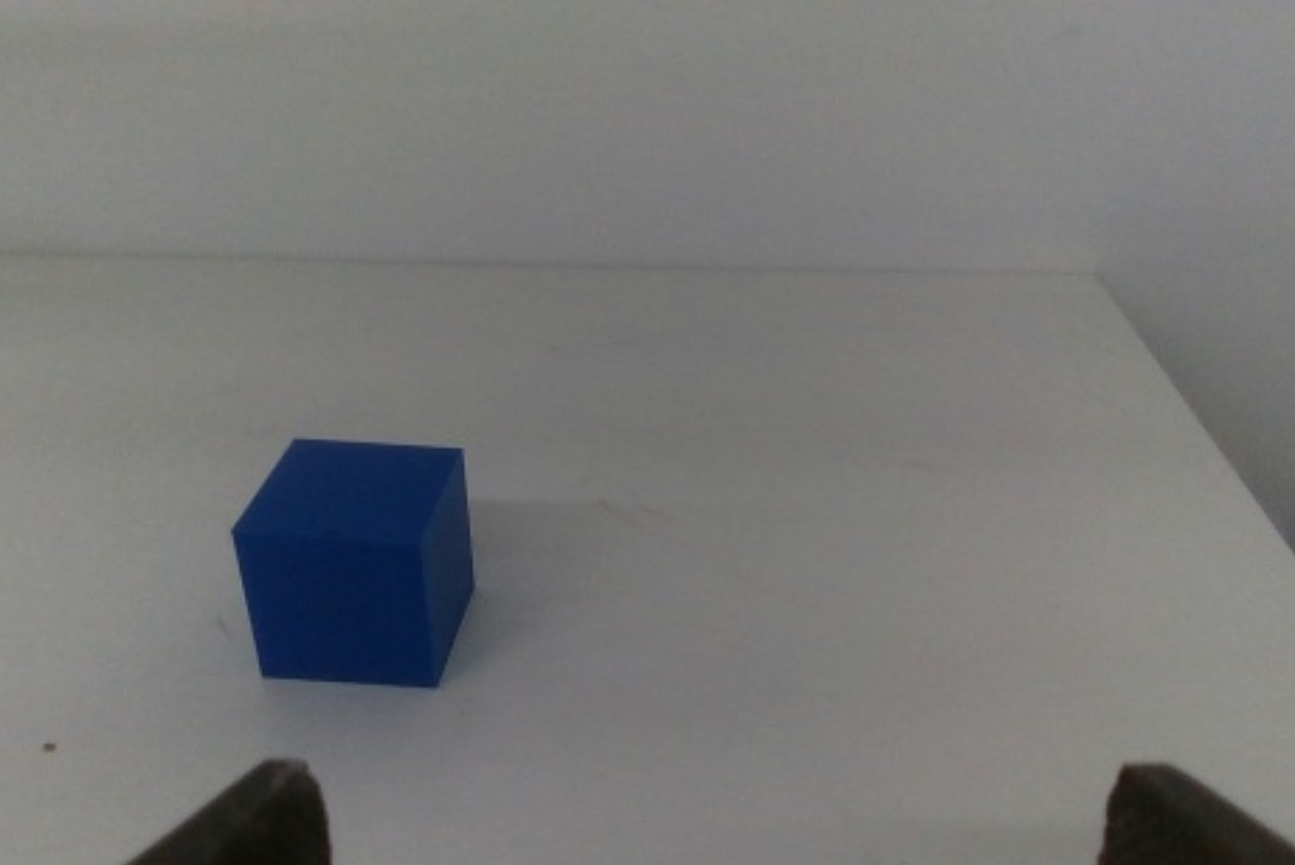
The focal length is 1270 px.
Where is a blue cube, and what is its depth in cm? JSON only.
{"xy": [356, 522], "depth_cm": 34.0}
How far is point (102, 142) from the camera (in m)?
0.616
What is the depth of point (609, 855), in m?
0.309
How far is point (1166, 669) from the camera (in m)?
0.372
